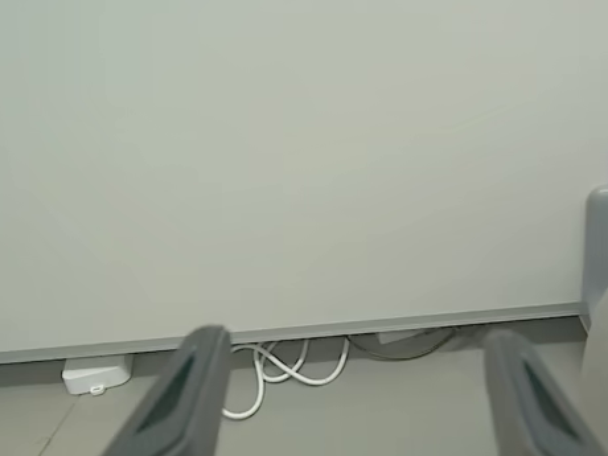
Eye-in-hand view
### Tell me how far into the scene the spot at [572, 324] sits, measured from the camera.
Approximately 88.2 cm.

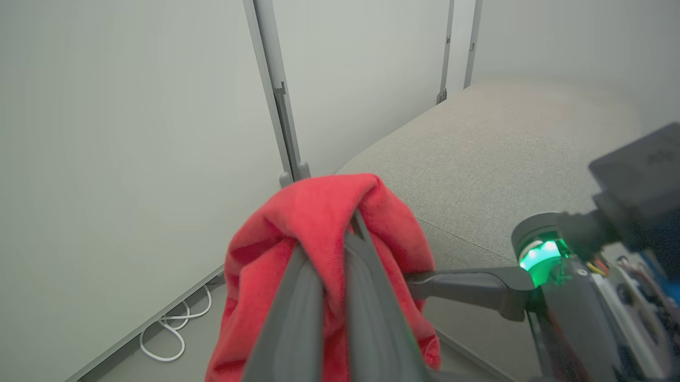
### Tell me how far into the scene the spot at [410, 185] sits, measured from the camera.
Approximately 49.0 cm.

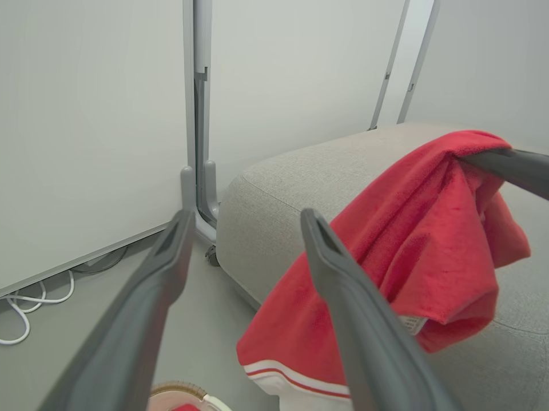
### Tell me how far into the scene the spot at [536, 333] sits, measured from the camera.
Approximately 29.5 cm.

